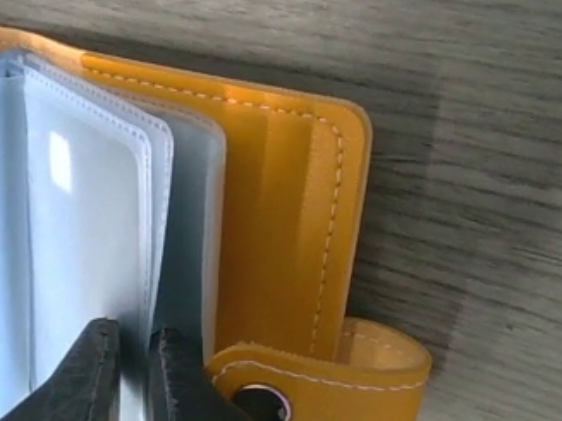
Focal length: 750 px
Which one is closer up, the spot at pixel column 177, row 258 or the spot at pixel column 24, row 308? It's the spot at pixel column 177, row 258.
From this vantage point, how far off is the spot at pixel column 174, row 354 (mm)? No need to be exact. Somewhere near 118 mm.
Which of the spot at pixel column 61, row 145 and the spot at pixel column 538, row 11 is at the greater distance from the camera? The spot at pixel column 61, row 145 is the farther one.
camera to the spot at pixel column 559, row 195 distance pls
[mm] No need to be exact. 122 mm.
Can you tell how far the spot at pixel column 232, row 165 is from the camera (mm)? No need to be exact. Approximately 134 mm.
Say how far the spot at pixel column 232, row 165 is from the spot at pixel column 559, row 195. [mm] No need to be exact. Close to 52 mm.
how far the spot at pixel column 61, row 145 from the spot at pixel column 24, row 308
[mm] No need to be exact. Close to 46 mm.
